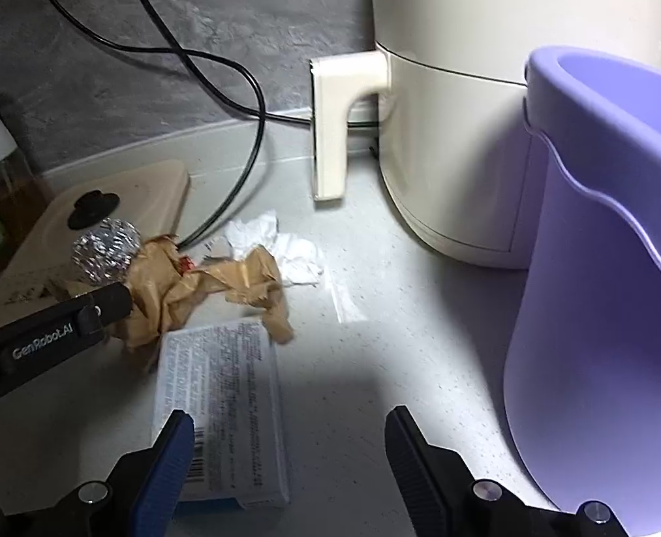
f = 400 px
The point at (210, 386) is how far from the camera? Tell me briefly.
The point at (210, 386) sits about 19.0 cm away.
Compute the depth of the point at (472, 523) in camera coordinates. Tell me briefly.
About 6.6 cm.
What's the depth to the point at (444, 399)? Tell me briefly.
It's 20.1 cm away.
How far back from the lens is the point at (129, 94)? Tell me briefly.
Approximately 35.8 cm.
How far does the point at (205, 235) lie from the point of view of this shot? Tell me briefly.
32.6 cm, roughly.
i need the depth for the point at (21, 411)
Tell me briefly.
Looks like 20.1 cm.
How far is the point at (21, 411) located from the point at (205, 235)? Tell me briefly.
That's roughly 20.5 cm.
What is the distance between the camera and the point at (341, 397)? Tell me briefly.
20.7 cm, roughly.
